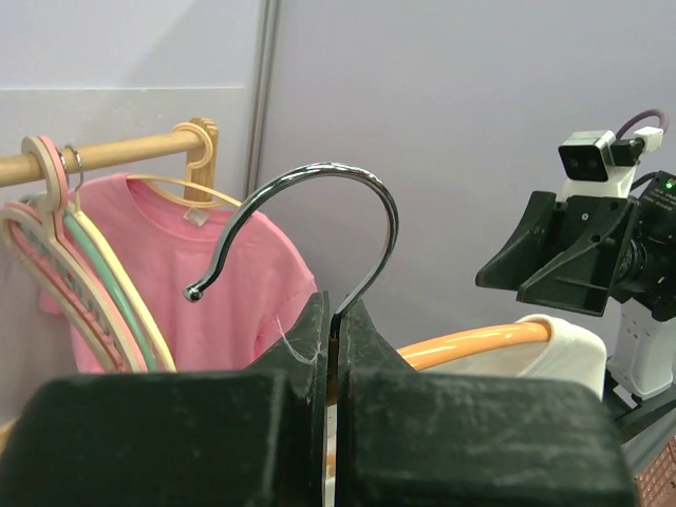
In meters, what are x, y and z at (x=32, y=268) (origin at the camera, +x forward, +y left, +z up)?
(0.537, 0.402, -0.018)

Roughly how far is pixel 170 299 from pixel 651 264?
65.1cm

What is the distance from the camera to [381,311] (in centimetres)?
101.4

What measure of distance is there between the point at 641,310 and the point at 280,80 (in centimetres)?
82.8

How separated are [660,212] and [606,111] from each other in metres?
0.373

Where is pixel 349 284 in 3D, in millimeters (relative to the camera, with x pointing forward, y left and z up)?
(1038, -27, -74)

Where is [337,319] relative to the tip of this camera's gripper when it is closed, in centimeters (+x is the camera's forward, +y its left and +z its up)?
(-3.4, -0.2, -0.1)

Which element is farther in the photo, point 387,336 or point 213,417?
point 387,336

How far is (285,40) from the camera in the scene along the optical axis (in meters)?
0.917

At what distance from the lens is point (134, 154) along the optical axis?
0.503 m

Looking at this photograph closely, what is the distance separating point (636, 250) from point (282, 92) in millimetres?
801

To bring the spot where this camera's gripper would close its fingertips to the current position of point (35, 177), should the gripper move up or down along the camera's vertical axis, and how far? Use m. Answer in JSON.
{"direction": "up", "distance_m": 0.096}

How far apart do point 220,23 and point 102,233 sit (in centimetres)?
47.8

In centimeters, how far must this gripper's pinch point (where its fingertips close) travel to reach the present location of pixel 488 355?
8.3

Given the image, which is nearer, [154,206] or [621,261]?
[621,261]

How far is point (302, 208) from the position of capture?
40.68 inches

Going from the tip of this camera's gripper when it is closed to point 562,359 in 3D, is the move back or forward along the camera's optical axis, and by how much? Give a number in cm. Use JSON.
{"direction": "forward", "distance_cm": 4.6}

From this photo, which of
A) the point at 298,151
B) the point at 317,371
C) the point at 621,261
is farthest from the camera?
the point at 298,151

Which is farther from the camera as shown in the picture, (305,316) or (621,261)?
(621,261)

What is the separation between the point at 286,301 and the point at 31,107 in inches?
18.54

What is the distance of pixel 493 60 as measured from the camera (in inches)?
28.82

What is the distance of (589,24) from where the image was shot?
651 mm

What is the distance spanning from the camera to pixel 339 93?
0.893 metres

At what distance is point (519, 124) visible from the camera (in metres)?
0.742

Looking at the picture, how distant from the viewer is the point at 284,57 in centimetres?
93.2

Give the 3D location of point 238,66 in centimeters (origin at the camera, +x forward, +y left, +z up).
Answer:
(89.6, 21.8, 41.1)

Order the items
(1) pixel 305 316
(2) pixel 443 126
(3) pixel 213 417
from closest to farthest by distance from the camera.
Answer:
(3) pixel 213 417, (1) pixel 305 316, (2) pixel 443 126
